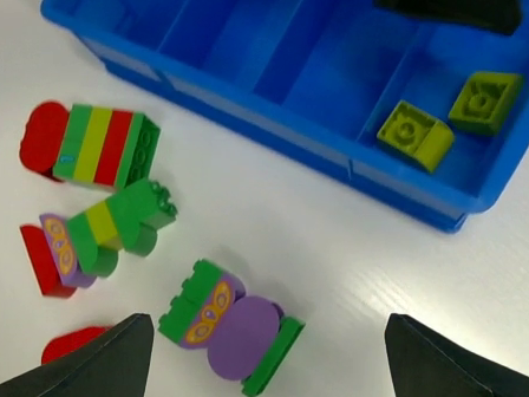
<question>If the green brick at (487, 98)'s image x-coordinate (increasing rightward) were mistakenly reported using the purple brick at (53, 223)'s, would the value be too large or too small?</question>
<answer>too small</answer>
<question>From the wrist camera's view, if the gripper slides left, is it moving toward or away from the purple brick at (53, 223)?</question>
<answer>toward</answer>
<question>To fix the centring error on the green brick at (487, 98), should the camera be rotated right or left?</question>
<answer>right</answer>
